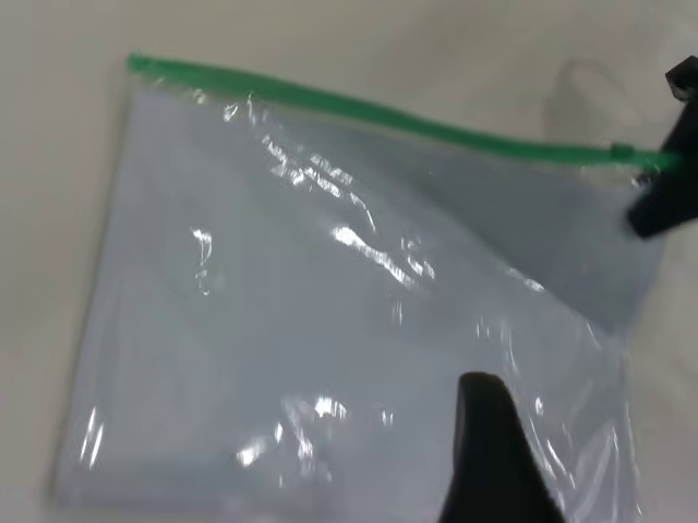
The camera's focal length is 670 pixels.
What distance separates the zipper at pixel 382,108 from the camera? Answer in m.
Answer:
0.399 meters or so.
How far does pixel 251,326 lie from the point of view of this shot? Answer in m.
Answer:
I'd say 0.367 meters.
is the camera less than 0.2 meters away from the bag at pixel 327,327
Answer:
No.
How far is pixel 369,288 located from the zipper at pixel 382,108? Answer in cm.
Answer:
10.8 centimeters or so.
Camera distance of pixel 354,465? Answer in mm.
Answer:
That's 359 millimeters.
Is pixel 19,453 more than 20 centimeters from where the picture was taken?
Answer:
Yes.
